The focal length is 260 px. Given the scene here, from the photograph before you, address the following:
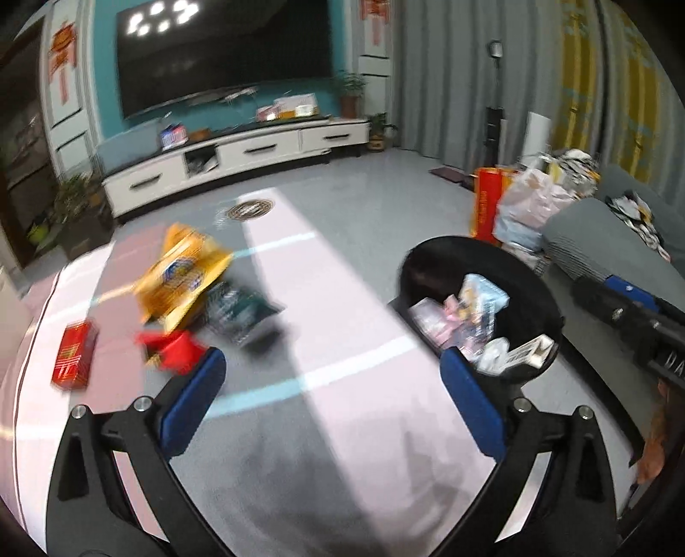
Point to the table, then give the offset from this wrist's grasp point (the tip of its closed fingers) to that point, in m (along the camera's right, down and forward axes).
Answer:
[343, 325], offset (0.010, 0.014, 0.118)

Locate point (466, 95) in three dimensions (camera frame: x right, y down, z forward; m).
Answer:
(1.066, -1.416, 1.521)

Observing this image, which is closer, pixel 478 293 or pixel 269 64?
pixel 478 293

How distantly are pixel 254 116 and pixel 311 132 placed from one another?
1.564 feet

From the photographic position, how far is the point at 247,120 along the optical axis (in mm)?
1697

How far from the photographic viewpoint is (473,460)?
0.139 metres

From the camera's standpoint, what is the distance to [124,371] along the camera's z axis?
0.196 metres

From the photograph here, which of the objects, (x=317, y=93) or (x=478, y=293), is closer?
(x=478, y=293)

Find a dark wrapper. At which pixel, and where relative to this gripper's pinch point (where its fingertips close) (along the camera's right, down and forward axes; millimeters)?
(240, 308), offset (-73, -8, 69)

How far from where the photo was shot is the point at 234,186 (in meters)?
1.683

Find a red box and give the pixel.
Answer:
(72, 361)

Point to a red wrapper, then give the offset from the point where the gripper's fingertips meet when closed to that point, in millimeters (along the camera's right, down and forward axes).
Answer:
[175,351], offset (-122, 26, 42)

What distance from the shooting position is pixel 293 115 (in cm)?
179.6

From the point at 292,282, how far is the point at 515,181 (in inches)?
34.36

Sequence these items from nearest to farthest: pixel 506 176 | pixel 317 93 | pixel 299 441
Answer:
1. pixel 299 441
2. pixel 506 176
3. pixel 317 93

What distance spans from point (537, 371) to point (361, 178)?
1706 mm

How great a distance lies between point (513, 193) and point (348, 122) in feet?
5.013

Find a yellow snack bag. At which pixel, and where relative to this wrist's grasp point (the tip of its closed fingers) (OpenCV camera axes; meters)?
(185, 270), offset (-0.143, -0.039, 0.096)

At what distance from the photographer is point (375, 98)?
6.813 ft

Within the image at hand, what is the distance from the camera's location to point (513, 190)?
0.733 m

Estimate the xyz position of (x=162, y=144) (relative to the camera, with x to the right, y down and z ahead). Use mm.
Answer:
(-1158, -884, 1345)

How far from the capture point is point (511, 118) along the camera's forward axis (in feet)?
4.197
